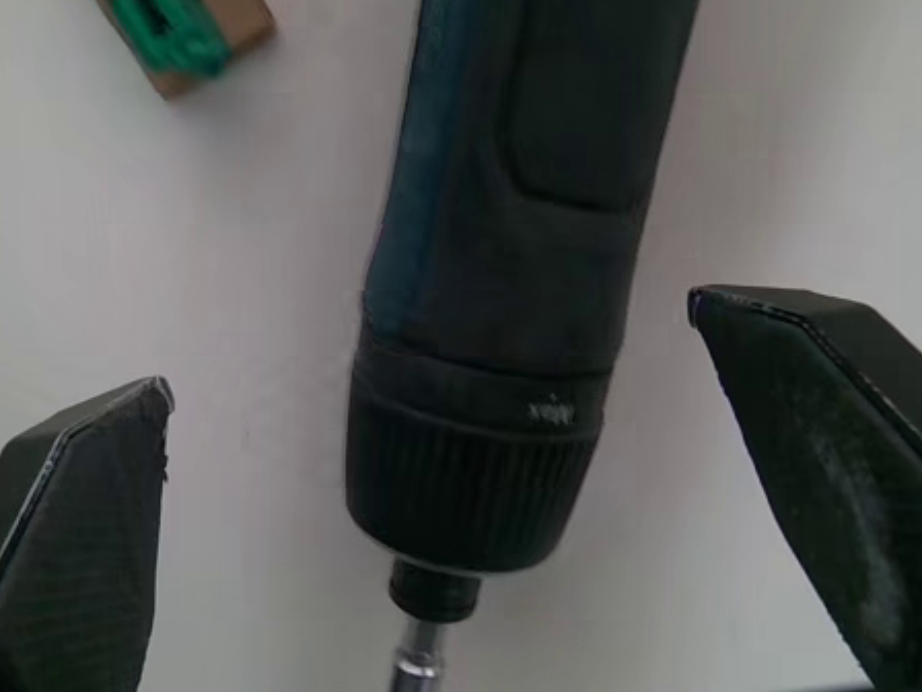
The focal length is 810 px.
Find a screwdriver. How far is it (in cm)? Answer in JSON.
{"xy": [558, 184], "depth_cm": 9.4}
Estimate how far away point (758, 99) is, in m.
0.112
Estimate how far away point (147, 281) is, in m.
0.147
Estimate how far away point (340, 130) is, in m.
0.130
